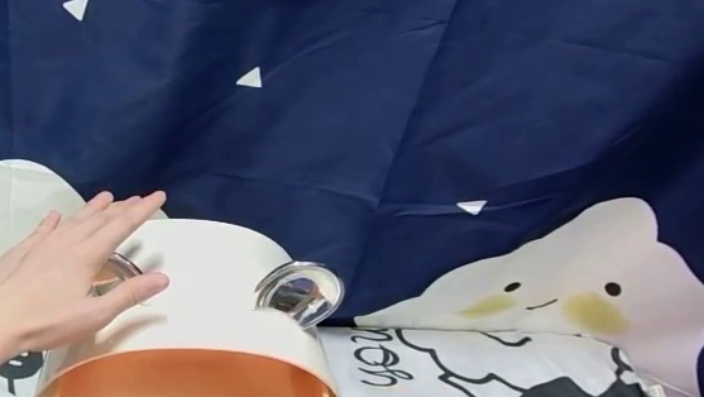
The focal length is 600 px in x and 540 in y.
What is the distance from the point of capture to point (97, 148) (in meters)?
0.55

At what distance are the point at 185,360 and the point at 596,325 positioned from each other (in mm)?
597

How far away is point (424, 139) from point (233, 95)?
191 mm

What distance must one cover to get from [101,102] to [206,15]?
0.416 ft

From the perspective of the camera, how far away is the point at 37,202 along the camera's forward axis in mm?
555

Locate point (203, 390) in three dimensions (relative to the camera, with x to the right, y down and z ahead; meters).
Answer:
(-0.105, 0.156, 0.422)

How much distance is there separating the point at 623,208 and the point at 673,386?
0.22 metres

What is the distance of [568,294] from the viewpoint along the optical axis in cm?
84.5

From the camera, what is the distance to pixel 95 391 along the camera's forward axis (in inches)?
15.43

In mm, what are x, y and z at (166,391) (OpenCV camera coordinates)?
(-130, 155, 412)

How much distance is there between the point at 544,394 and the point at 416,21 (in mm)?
487

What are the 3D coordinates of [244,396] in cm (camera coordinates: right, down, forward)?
(-7.6, 16.1, 42.9)

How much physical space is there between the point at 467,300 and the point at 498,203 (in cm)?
18.9

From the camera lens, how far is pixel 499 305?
0.82 m

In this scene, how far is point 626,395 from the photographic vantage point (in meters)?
0.79

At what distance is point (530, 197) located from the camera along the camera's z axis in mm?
653

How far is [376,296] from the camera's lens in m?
0.71

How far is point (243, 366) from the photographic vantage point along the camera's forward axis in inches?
17.56
